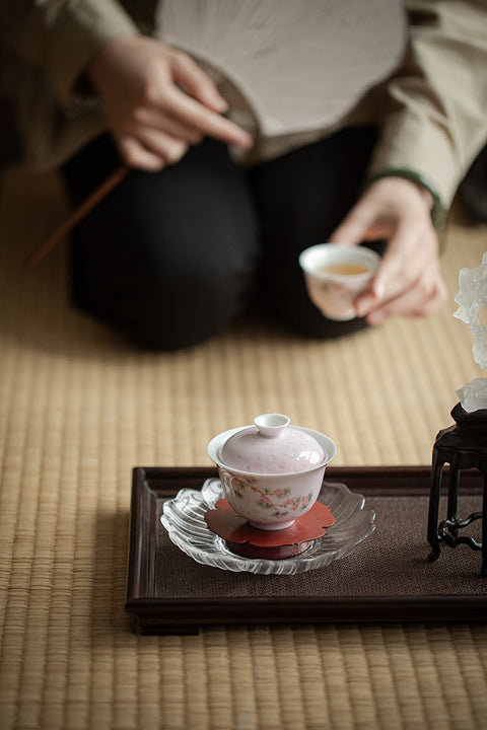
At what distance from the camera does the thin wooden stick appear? 1273 millimetres
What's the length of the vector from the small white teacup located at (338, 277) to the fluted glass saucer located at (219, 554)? 357 millimetres
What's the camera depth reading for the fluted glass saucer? 848 millimetres
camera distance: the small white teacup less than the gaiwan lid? no
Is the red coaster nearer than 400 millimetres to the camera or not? no
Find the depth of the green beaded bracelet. 1184 millimetres
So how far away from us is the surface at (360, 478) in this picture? 940 millimetres
